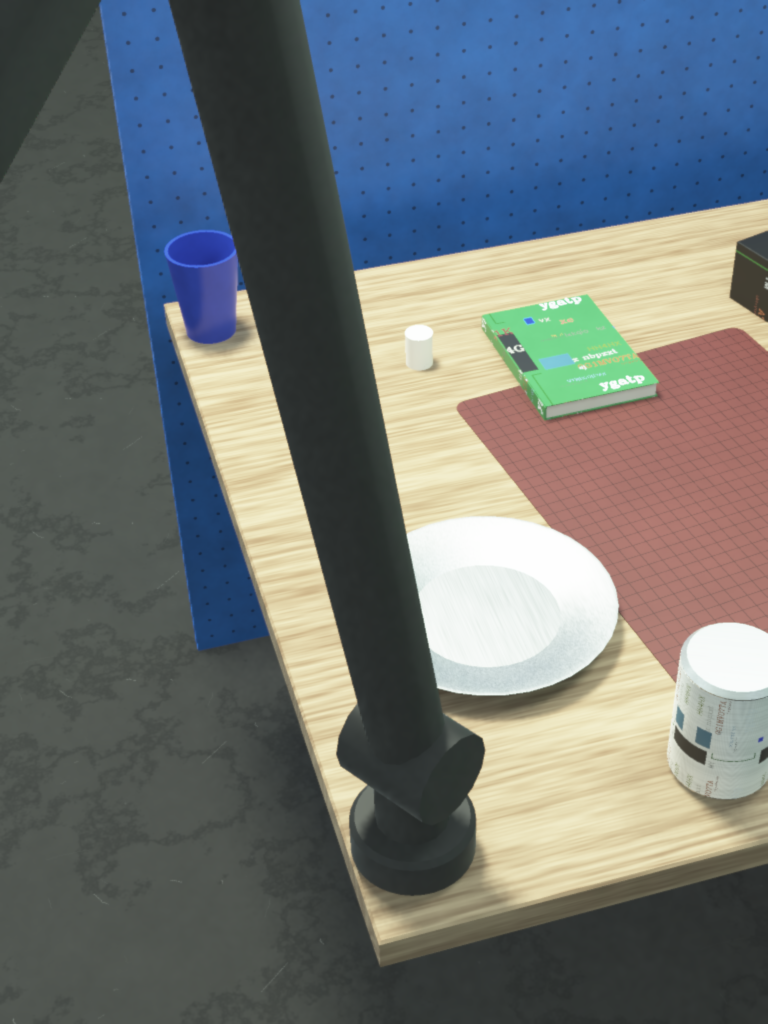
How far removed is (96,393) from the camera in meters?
2.57

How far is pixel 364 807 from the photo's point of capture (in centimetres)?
103.5

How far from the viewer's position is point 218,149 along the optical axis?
2.070 ft

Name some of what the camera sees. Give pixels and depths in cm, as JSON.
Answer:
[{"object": "cylinder", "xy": [419, 347], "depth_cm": 148.5}, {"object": "book", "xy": [568, 356], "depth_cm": 148.3}]

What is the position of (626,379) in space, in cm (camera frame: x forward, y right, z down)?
(144.9, 23.3, -12.7)

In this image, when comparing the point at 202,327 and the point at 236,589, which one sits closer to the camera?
the point at 202,327

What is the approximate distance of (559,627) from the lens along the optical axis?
120.7 cm

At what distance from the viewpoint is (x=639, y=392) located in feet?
4.75

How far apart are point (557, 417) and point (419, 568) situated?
25.9 centimetres

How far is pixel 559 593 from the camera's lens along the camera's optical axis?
1.24 meters

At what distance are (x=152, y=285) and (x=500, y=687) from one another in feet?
2.55

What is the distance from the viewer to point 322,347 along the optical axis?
701 millimetres

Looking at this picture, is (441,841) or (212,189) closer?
(441,841)

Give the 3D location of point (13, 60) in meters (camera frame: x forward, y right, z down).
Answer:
(0.475, -0.116, -0.142)

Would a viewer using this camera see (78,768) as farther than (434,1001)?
Yes

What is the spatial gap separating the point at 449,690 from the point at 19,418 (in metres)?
1.56

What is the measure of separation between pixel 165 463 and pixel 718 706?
152.6 cm

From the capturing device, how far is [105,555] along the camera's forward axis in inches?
88.36
